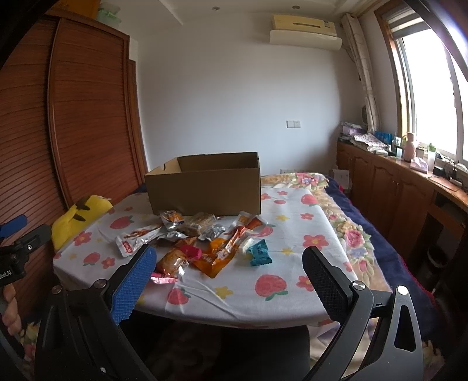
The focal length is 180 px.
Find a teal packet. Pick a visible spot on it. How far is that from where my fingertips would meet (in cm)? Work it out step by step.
Where the fingertips would meet: pixel (230, 244), depth: about 12.9 cm
Teal packet: pixel (259, 252), depth: about 29.6 cm
Forward = object depth - fingertip depth = 29.6 - 12.9 = 16.7 cm
Right of the fingertips: about 5.1 cm
Down from the fingertips: about 6.3 cm
Distance = sqrt(forward^2 + right^2 + down^2) = sqrt(16.7^2 + 5.1^2 + 6.3^2) = 18.6 cm
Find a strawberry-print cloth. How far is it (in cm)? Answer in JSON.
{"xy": [263, 287], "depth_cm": 24.5}
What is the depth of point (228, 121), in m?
2.026
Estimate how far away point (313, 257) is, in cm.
9.3
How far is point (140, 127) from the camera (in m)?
2.104
